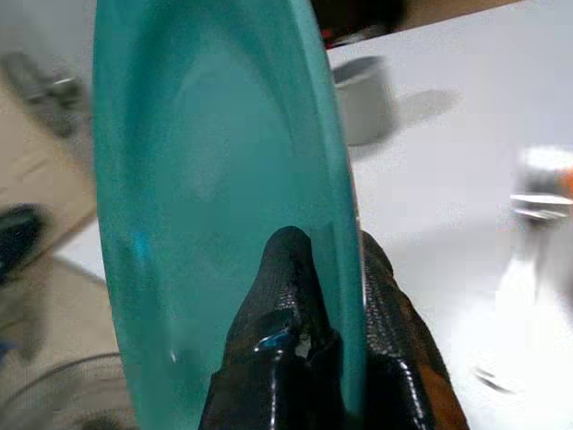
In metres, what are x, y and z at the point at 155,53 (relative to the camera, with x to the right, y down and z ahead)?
(-0.052, -0.063, 0.146)

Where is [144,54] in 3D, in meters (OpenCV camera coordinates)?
(-0.057, -0.064, 0.149)

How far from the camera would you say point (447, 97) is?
431 millimetres

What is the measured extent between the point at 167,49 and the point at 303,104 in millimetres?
97

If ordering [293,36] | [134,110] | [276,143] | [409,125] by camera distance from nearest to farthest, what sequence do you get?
[293,36], [276,143], [134,110], [409,125]

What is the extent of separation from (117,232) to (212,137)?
0.10 m

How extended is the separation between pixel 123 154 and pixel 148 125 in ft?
0.08

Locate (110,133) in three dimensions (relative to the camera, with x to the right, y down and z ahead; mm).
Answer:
(-86, -40, 181)

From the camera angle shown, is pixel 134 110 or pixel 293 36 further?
pixel 134 110

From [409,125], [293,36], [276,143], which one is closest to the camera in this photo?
[293,36]

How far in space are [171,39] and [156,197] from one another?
0.266 ft

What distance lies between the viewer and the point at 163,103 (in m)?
0.16

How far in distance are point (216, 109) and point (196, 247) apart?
0.07m

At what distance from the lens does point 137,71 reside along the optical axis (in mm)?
156

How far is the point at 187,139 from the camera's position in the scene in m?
0.15

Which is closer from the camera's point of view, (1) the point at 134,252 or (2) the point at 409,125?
(1) the point at 134,252

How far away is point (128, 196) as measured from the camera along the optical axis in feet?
0.64

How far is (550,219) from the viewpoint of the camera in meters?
0.24

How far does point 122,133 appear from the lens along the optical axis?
0.592 feet

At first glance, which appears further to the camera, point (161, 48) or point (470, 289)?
point (470, 289)

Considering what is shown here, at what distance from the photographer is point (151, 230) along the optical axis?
197 mm

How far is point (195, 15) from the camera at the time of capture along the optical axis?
124 millimetres

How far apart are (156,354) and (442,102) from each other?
396 millimetres
